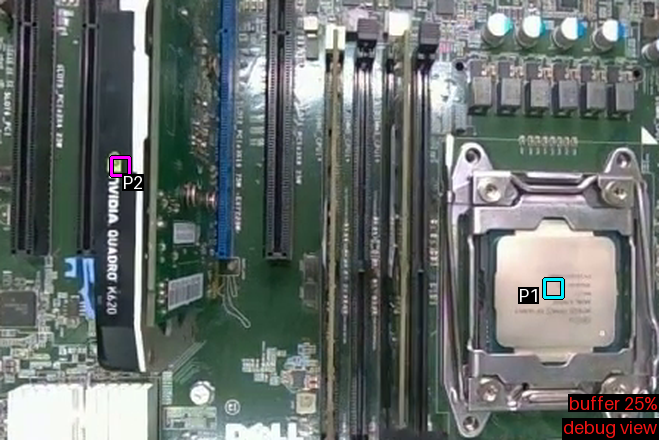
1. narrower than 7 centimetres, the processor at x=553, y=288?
Yes.
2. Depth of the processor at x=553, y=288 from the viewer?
20.2 centimetres.
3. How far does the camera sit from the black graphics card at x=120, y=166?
13.1 centimetres.
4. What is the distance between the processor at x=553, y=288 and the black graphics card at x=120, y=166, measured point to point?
14.3 centimetres.
